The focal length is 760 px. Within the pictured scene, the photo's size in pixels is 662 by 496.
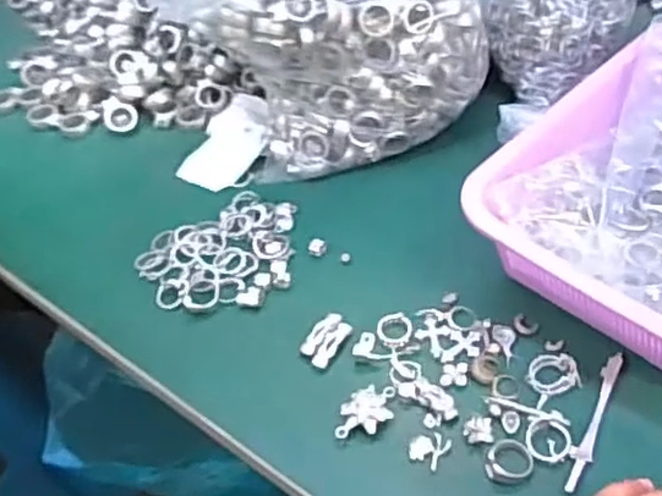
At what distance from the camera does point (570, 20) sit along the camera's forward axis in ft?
1.983

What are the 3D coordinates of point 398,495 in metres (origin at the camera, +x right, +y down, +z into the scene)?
(0.040, 0.142, 0.443)

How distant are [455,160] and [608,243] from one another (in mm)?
166

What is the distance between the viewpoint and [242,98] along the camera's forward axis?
2.224ft

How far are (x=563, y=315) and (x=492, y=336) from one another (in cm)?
5.1

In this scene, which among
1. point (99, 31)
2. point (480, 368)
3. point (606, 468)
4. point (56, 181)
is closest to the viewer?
point (606, 468)

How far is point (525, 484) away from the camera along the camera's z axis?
42.9 centimetres

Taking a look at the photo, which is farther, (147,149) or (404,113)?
(147,149)

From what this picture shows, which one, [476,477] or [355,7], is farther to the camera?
[355,7]

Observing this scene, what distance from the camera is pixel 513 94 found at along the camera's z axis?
0.647m

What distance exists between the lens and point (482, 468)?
0.438 metres

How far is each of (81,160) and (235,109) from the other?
5.21 inches

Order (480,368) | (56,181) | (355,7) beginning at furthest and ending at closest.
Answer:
1. (56,181)
2. (355,7)
3. (480,368)

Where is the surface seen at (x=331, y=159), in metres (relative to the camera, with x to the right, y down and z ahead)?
(0.002, -0.072, 0.614)

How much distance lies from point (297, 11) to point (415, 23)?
3.34 inches

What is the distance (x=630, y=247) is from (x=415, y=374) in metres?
0.166

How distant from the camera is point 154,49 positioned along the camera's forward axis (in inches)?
27.60

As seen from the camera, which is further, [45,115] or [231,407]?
[45,115]

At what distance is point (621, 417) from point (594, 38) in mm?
325

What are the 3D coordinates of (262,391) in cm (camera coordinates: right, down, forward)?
(-4.1, 9.1, 50.2)

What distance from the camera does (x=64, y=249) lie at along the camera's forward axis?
23.49 inches

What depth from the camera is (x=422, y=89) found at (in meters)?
0.580

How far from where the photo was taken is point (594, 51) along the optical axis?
610 millimetres
